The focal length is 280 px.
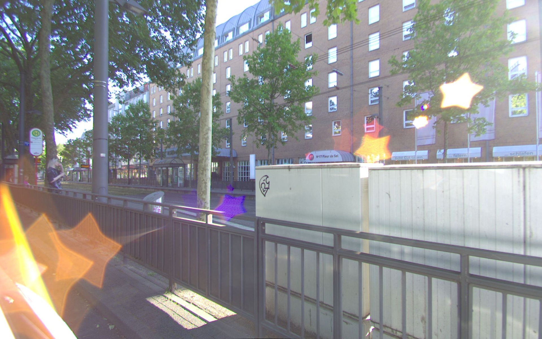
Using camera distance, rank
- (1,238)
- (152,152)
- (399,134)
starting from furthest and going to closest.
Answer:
1. (152,152)
2. (399,134)
3. (1,238)

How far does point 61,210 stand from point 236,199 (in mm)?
12687

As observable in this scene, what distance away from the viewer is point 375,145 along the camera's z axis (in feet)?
94.6

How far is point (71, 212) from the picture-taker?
6259 millimetres

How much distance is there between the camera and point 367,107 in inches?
1162

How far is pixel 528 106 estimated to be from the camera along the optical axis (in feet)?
69.5

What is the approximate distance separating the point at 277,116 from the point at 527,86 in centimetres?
1309

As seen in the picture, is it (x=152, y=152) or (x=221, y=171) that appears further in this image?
(x=221, y=171)

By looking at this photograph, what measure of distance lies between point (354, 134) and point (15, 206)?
27.8 m

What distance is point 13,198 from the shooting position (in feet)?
43.7

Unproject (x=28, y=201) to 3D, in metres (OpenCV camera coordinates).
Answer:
(-8.42, 1.14, 9.95)

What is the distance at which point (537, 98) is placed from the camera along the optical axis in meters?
20.7

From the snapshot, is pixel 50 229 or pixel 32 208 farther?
pixel 32 208

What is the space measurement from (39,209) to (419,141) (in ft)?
76.1

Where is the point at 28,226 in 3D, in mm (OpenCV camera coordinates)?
(-6427, 1512, 7607)

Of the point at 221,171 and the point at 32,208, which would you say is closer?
the point at 32,208

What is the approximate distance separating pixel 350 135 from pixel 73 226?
28.3m

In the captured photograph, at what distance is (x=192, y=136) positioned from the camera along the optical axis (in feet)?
96.9

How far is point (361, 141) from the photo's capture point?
1175 inches

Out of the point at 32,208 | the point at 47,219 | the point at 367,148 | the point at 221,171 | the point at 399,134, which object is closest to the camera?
the point at 47,219

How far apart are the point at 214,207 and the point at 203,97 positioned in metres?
11.0

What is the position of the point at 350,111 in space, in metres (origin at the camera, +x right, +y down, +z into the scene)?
(9.13, -6.08, 30.75)

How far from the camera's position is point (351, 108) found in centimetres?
3060
